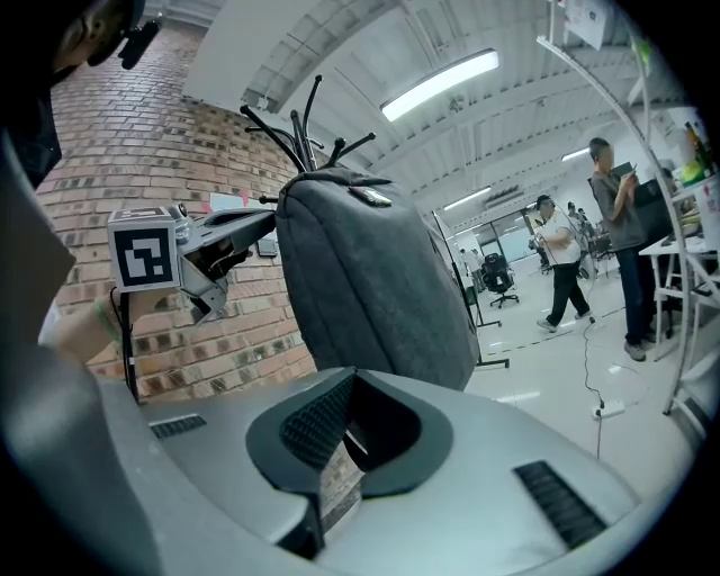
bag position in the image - (361,281)
